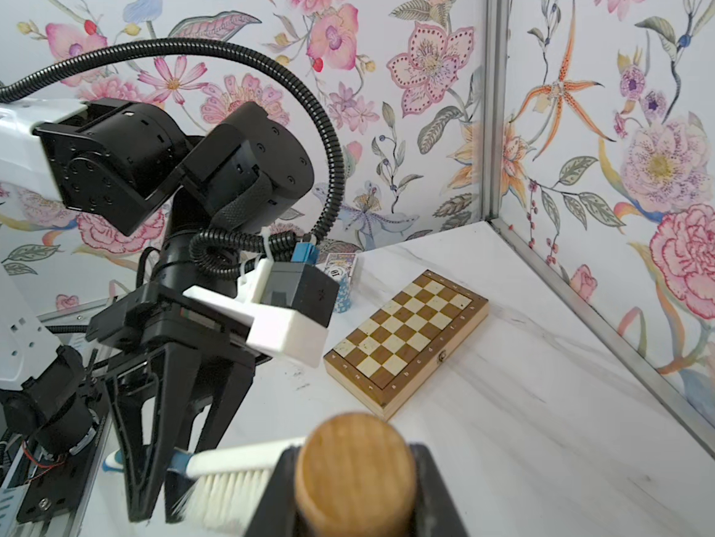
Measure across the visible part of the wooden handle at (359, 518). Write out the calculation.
Physical span ~ 1.8 cm
Endpoints: (302, 518), (410, 518)
Span in pixels = 410 - 302 = 108 px
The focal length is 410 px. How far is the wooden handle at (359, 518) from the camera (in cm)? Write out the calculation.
Distance from the camera = focal length * physical span / span in pixels = 410 * 1.8 / 108 = 6.8 cm
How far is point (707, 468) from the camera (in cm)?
43.9
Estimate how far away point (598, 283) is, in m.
0.639
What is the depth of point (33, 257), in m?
0.777
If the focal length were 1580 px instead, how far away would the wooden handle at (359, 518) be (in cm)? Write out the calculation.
Distance from the camera = focal length * physical span / span in pixels = 1580 * 1.8 / 108 = 26.3 cm
